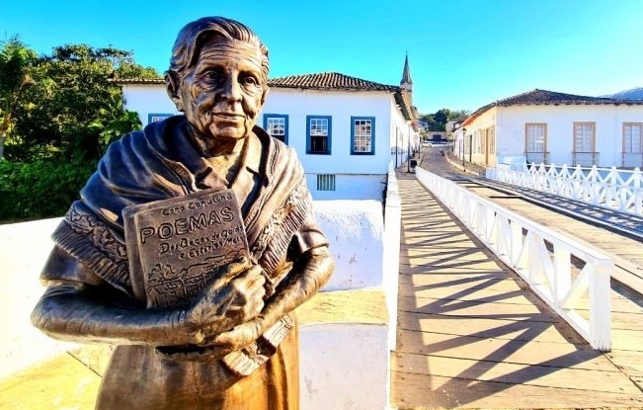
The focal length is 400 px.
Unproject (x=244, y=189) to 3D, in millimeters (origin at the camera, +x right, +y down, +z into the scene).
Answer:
(-219, -46, 1159)

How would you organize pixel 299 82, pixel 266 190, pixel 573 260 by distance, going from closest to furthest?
pixel 266 190 → pixel 573 260 → pixel 299 82

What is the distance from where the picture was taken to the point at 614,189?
11459 millimetres

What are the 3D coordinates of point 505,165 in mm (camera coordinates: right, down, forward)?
(10472, -2251, 21872)

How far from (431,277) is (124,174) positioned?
189 inches

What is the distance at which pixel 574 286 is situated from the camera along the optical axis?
3650 mm

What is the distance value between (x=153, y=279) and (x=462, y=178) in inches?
895

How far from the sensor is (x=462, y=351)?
3333mm

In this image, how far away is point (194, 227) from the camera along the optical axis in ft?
3.25

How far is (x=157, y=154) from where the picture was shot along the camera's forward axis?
1.08 meters

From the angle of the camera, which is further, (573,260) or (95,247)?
(573,260)

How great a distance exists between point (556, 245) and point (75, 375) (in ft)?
13.7

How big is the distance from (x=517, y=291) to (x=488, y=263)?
125 centimetres

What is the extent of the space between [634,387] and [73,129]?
26.8 meters

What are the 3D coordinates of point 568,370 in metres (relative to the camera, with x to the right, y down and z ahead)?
(1.90, 1.28, 2.97)

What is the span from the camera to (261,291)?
39.6 inches

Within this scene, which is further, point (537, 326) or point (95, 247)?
point (537, 326)

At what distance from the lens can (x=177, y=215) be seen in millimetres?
983

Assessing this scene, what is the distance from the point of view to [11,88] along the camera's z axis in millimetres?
22901

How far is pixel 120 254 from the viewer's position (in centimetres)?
100

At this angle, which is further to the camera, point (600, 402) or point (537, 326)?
point (537, 326)

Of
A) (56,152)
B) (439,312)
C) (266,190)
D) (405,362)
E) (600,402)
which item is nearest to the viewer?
(266,190)

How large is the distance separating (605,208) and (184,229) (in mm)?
13549
